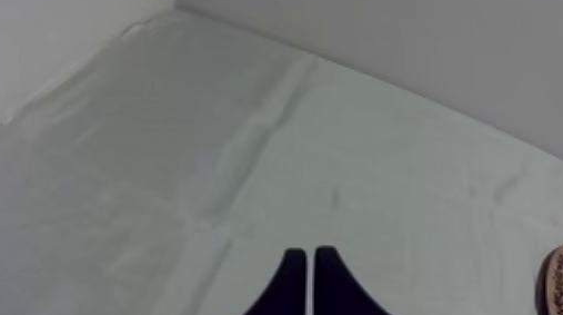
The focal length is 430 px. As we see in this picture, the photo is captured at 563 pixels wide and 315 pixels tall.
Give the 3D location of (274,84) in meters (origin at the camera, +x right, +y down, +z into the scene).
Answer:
(-0.009, -0.092, 0.535)

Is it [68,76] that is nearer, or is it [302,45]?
[68,76]

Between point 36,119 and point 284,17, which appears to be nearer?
point 36,119

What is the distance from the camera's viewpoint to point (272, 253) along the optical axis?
0.339 meters

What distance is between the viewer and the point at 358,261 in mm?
351

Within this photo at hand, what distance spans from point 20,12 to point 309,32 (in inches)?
15.41

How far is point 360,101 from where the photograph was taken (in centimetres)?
54.3

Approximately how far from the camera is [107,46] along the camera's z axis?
527mm

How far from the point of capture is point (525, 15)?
48.1 cm

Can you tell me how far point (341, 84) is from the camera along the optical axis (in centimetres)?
56.8

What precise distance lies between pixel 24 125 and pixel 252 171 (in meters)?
0.250

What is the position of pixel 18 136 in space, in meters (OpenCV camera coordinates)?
(-0.272, -0.022, 0.382)

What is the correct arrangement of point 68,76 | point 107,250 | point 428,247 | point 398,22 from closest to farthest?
point 107,250 < point 428,247 < point 68,76 < point 398,22

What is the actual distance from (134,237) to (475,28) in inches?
19.10

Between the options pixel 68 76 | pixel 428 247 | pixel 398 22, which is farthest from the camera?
pixel 398 22

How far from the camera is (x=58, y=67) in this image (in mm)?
457

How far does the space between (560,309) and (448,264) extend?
12.5 centimetres

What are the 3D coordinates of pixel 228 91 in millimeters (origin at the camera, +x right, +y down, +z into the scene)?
(-63, -77, 503)

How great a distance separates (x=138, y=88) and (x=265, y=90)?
0.154 meters

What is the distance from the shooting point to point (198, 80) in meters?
0.508

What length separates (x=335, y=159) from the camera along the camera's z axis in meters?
0.446

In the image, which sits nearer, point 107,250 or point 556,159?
point 107,250

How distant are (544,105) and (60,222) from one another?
61.7 cm
